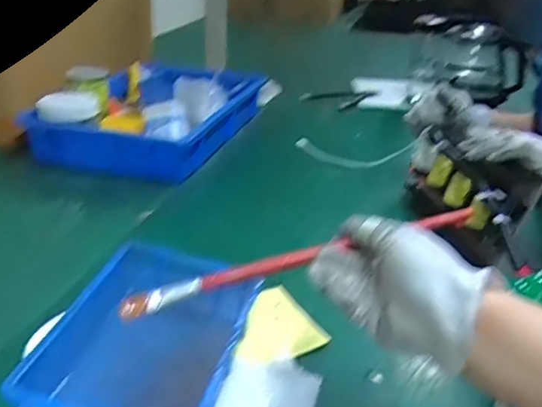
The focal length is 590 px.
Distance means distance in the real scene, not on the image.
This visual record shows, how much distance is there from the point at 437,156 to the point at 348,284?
440 mm

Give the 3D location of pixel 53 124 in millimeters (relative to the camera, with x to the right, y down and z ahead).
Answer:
(-339, -122, 915)

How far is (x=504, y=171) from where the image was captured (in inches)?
27.12

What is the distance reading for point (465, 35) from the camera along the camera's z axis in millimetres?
1333

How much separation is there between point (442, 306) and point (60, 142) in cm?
72.6

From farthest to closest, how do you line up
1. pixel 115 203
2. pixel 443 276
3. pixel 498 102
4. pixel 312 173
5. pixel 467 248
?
pixel 498 102 → pixel 312 173 → pixel 115 203 → pixel 467 248 → pixel 443 276

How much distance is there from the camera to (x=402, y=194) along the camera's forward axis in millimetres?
910

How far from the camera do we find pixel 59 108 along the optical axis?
953 mm

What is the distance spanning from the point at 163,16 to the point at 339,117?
0.506m

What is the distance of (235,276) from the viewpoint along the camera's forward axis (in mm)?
411

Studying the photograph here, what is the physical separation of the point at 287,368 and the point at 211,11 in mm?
1119

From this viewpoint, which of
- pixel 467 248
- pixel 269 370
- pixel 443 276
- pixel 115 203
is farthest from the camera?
pixel 115 203

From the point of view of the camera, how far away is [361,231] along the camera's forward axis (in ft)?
1.357

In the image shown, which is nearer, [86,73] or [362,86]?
[86,73]

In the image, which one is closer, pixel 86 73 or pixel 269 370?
pixel 269 370

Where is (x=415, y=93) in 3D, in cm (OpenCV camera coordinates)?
(34.5, -26.2, 139.1)

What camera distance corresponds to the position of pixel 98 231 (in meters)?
0.749

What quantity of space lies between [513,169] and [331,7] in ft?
7.197

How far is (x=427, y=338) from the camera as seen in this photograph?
35.5cm

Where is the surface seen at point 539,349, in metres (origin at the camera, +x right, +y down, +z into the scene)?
(0.151, 0.082, 0.329)

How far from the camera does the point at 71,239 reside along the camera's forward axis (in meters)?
0.742

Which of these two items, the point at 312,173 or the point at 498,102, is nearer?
the point at 312,173

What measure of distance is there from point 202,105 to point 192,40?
1.661 ft
